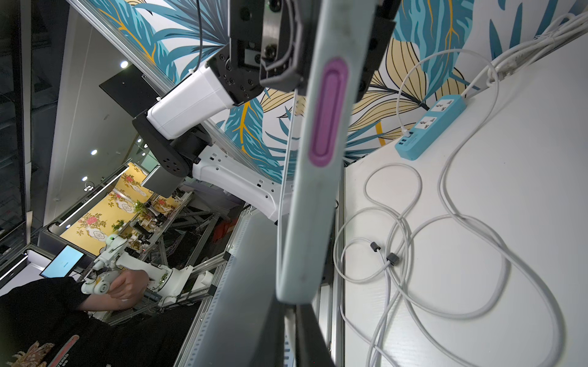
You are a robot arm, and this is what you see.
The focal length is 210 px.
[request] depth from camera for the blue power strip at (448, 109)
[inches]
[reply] 17.5
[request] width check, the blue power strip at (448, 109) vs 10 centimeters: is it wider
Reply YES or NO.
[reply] NO
